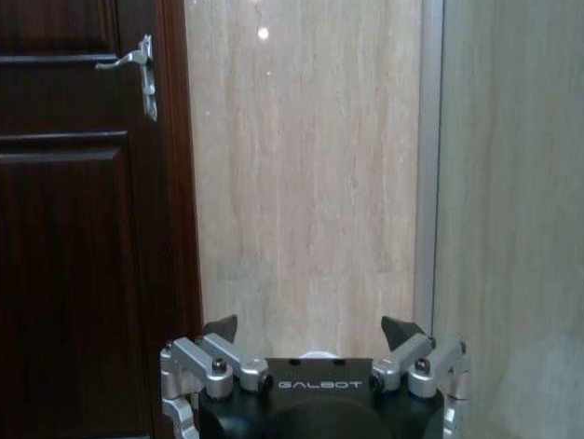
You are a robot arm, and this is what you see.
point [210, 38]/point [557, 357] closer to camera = point [557, 357]
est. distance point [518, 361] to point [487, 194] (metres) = 0.194
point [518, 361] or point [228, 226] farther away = point [228, 226]
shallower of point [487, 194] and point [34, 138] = point [487, 194]
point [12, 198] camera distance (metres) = 0.766
